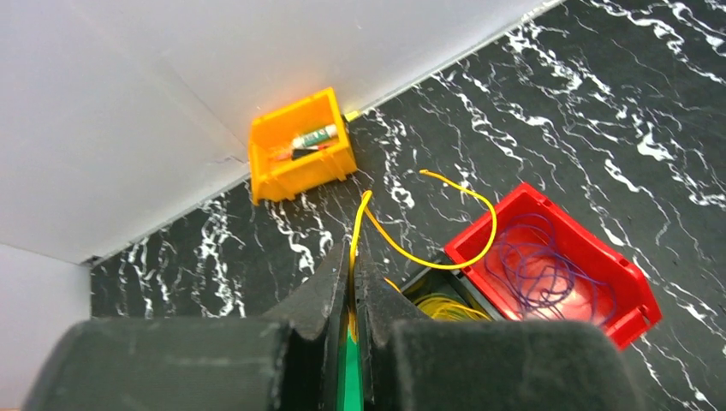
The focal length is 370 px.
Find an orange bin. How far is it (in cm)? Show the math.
Position in the image: (286, 177)
Opposite edges: (279, 110), (308, 188)
Span in pixels = √((308 - 279)² + (188 - 110)²) = 83 px
True span ≈ 13.4 cm
Depth = focal length · true span / span in pixels = 370 · 13.4 / 83 = 59.7 cm
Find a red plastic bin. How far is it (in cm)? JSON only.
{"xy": [636, 314], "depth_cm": 35.2}
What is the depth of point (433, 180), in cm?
53.3
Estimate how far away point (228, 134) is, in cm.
59.9
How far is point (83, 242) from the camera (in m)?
0.66
